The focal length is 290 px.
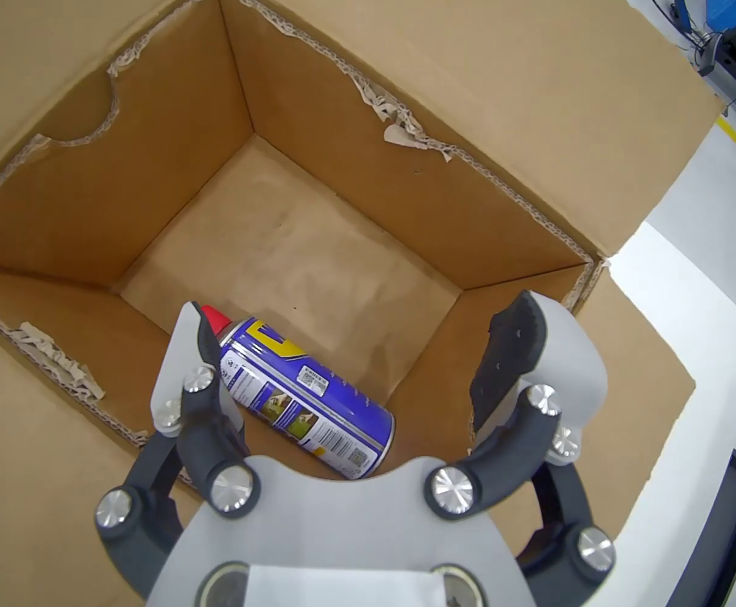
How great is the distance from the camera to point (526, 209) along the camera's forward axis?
179 mm

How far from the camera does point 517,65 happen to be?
0.154 metres

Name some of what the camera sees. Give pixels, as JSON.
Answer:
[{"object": "red cap", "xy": [216, 319]}]

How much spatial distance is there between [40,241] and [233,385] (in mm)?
160

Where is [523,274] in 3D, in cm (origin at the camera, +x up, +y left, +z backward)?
(2.3, -12.4, -23.6)

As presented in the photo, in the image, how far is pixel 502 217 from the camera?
0.197 m

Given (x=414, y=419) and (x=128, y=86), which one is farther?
(x=414, y=419)

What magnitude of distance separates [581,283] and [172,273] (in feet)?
1.122

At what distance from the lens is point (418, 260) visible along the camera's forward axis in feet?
1.059

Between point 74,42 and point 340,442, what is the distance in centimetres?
30.3

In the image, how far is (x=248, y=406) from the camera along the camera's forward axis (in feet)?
0.756

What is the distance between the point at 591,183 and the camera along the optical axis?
0.168 m

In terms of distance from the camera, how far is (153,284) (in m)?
0.270

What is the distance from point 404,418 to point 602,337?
0.158 metres

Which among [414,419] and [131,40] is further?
[414,419]

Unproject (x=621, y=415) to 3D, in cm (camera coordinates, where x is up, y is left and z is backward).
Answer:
(-7.1, -15.9, -18.3)

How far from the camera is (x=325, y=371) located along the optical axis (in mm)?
254
